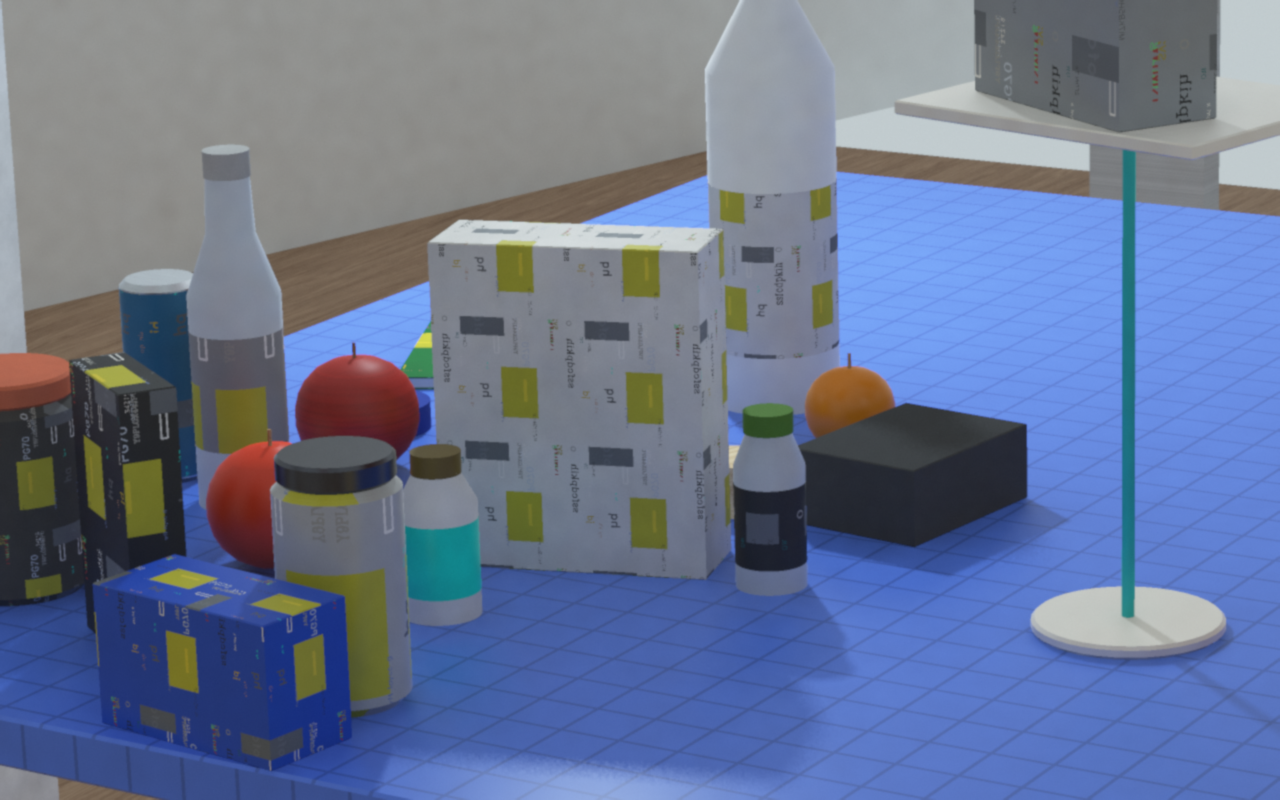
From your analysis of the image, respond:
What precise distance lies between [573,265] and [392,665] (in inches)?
12.03

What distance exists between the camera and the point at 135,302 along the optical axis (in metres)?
2.635

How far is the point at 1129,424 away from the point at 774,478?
221 millimetres

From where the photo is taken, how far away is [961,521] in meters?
2.525

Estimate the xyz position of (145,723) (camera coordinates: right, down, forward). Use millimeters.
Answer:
(-267, 175, 2204)

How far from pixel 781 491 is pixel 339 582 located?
31.5 cm

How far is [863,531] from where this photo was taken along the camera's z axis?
2510mm

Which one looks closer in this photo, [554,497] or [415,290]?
[554,497]

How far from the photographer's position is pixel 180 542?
230.3 cm

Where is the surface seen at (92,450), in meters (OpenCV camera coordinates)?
(-0.313, 0.029, 2.326)

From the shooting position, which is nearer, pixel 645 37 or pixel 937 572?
pixel 937 572

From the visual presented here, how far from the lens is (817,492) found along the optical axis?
2.526 meters

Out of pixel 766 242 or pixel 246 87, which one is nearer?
pixel 766 242

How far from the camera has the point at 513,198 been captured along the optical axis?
7246mm

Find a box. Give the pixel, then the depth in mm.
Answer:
(223, 661), 2152 mm

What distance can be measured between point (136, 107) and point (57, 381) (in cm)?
428.1

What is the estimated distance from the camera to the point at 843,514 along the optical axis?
2517mm

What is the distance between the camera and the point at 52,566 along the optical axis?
7.964ft
